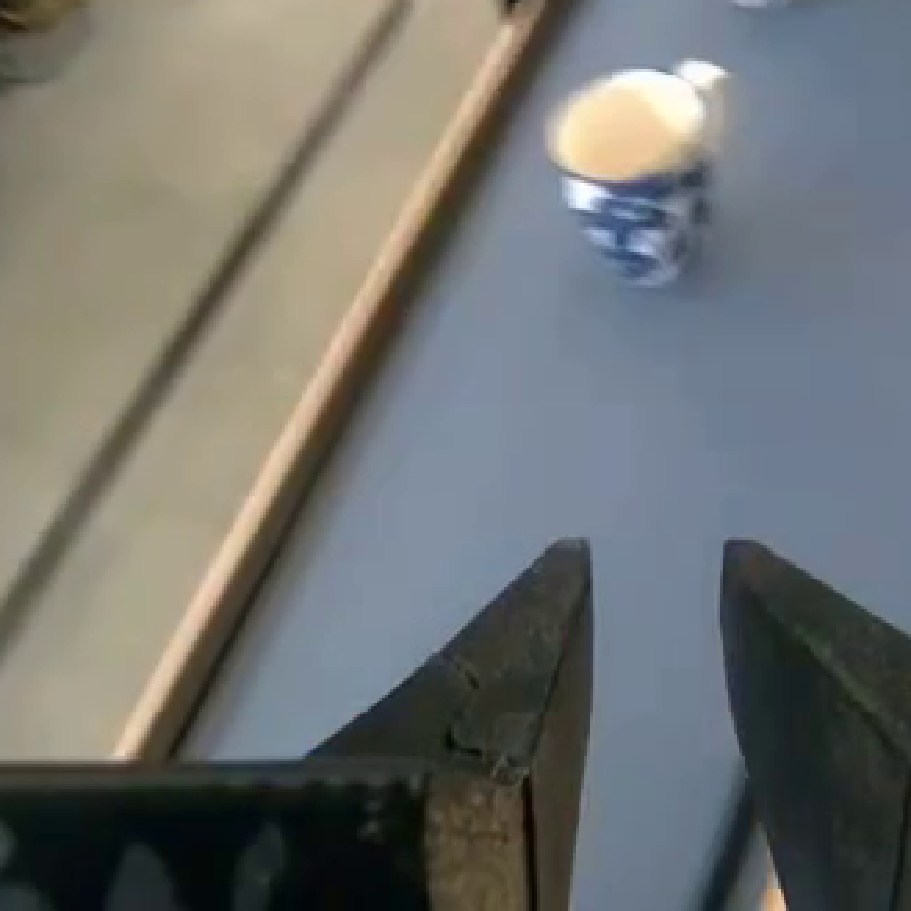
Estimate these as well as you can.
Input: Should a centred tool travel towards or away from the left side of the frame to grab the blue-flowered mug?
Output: away from
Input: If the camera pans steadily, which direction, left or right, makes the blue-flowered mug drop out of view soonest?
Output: left
